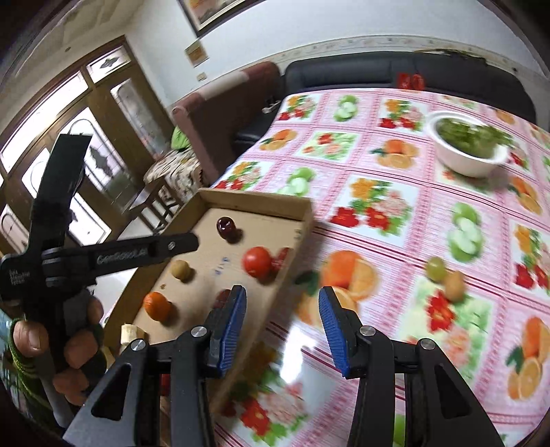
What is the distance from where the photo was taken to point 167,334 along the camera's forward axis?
0.210 m

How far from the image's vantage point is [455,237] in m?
0.175

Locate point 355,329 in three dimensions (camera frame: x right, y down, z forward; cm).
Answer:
(3.2, 4.0, 8.1)

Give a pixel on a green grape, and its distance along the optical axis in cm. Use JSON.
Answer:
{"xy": [436, 268], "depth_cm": 15.5}

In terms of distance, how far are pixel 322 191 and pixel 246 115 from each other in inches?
53.09

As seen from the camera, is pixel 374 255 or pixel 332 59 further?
pixel 332 59

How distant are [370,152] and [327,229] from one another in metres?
0.174

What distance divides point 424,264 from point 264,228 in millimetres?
195

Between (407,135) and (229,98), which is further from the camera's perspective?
(229,98)

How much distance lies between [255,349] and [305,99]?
51.5cm

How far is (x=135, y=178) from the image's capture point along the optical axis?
2.430 metres

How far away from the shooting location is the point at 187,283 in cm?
25.2

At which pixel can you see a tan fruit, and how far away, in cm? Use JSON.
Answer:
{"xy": [454, 284], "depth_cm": 13.4}

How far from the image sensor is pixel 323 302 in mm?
113

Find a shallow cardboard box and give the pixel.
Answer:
[303,220]

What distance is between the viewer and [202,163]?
1348 mm

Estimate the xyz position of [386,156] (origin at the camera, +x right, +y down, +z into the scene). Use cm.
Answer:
(16.9, -12.8, 28.9)

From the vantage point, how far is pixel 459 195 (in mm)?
200

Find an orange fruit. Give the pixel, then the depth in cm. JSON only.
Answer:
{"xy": [157, 305], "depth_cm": 20.8}

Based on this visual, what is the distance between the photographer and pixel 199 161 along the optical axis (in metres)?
1.345

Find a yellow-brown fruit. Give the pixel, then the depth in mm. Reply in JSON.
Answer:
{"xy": [181, 270], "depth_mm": 246}

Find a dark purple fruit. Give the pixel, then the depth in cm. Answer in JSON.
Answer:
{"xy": [225, 227], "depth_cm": 26.9}

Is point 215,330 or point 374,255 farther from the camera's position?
point 374,255
